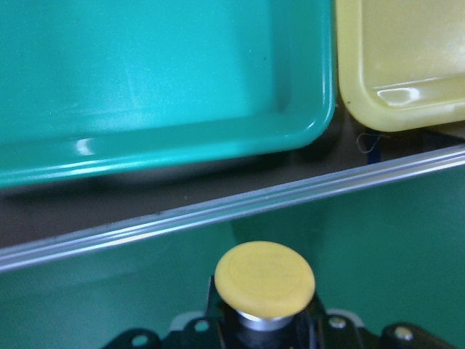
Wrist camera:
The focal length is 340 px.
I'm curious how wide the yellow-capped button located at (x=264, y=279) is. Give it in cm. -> about 3.8cm
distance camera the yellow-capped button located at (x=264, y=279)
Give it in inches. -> about 5.0in
